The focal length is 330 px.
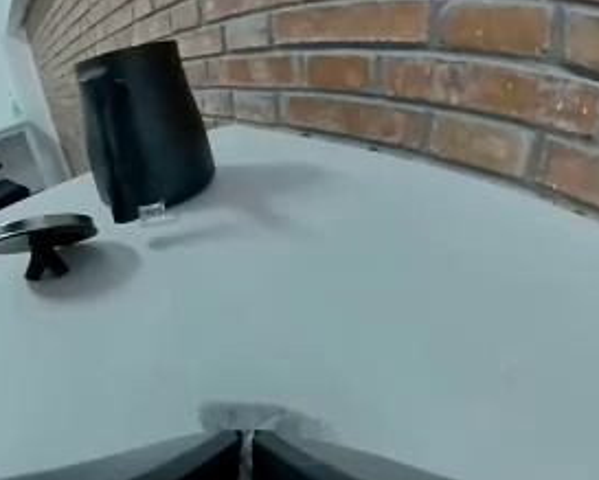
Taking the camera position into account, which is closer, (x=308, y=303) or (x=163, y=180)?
(x=308, y=303)

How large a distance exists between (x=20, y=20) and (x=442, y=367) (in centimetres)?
281.8

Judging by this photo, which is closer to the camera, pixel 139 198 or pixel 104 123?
pixel 104 123

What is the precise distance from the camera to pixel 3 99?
1865 millimetres

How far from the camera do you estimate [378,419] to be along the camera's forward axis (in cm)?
13.2

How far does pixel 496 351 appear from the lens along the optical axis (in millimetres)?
160

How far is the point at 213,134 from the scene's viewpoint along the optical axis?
1.804 ft

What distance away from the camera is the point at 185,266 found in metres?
0.227

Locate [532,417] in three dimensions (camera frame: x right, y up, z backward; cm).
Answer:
(11.0, -7.8, -12.7)

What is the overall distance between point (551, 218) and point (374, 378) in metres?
0.251

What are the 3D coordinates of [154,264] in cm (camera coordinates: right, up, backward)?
(-10.8, -1.7, -23.1)

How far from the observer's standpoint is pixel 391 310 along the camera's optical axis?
0.615ft

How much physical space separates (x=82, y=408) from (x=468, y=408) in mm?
187

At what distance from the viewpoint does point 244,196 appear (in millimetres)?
322

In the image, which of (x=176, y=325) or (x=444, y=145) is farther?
(x=444, y=145)

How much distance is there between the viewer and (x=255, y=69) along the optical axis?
1.655ft

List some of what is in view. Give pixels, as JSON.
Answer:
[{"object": "tea bag", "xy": [286, 421]}]

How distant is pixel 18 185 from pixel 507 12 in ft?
6.873
